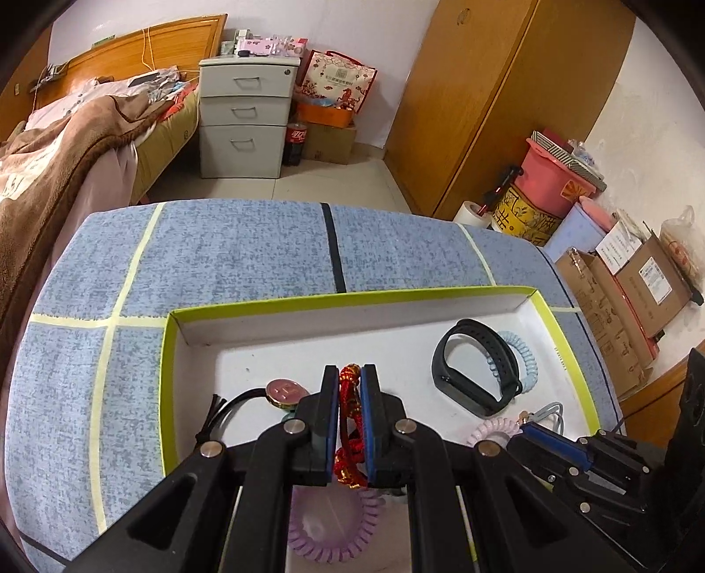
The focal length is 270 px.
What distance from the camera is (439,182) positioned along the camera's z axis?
0.957 meters

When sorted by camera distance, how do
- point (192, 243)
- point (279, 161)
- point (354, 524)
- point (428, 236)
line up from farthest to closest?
point (279, 161), point (428, 236), point (192, 243), point (354, 524)

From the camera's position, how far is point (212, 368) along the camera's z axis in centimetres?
13.2

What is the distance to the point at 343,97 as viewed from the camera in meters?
1.090

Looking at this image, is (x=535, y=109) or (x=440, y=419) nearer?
(x=440, y=419)

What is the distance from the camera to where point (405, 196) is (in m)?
1.283

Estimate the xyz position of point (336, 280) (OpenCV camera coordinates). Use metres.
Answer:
(-0.008, -0.017, 0.192)

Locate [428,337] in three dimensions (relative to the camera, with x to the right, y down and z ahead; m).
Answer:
(0.056, 0.024, 0.181)

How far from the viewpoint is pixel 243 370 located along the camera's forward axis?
5.40 inches

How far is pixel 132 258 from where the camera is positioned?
0.156 m

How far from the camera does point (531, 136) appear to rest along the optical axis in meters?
0.686

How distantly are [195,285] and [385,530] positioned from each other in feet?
0.607

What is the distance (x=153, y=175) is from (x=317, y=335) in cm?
85.6

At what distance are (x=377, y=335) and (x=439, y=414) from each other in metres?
0.064

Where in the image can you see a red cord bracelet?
(350,423)

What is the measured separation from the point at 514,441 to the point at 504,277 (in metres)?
0.177

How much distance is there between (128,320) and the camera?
131 millimetres
